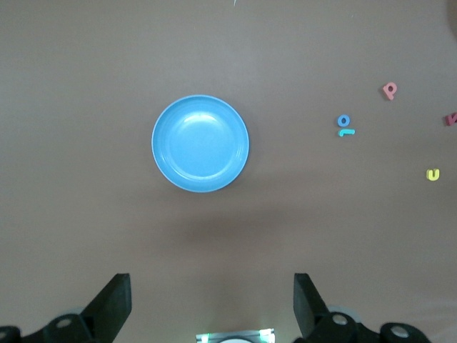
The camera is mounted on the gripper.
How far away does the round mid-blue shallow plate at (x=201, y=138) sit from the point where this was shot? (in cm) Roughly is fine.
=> around 58 cm
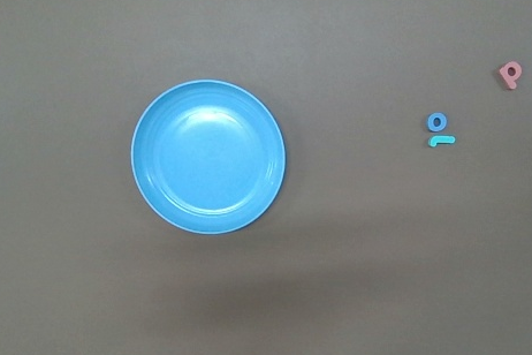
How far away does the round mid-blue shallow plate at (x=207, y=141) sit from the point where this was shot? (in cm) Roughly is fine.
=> around 59 cm
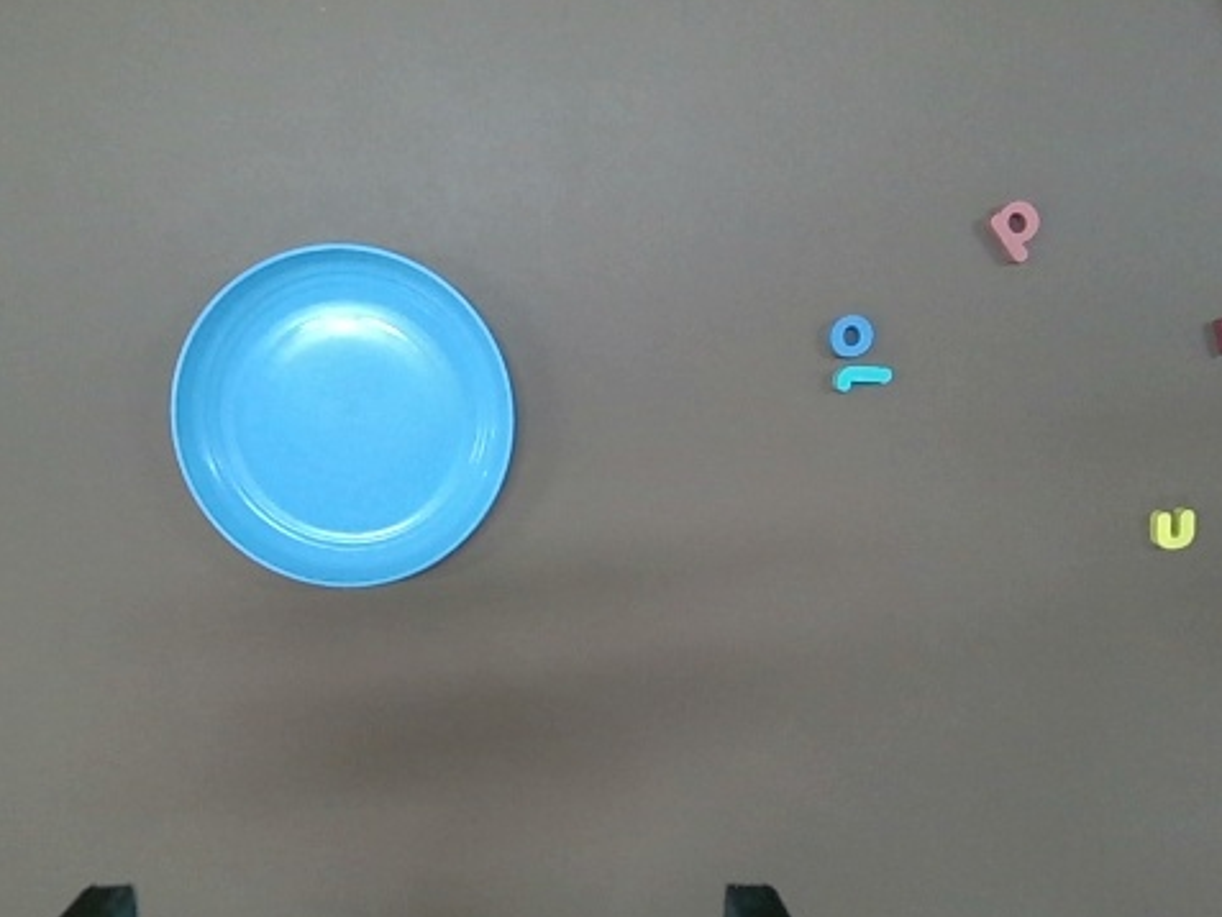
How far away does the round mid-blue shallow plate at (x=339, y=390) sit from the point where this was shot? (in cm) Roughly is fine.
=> around 59 cm
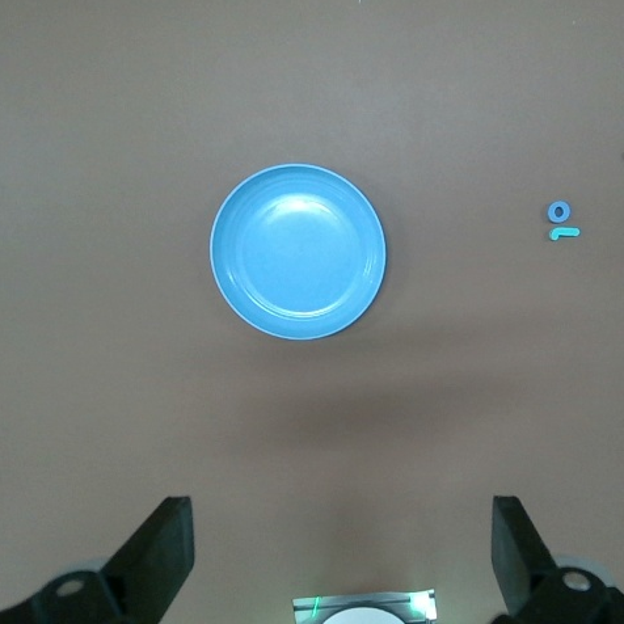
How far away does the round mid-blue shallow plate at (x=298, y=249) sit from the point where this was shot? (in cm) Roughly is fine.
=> around 59 cm
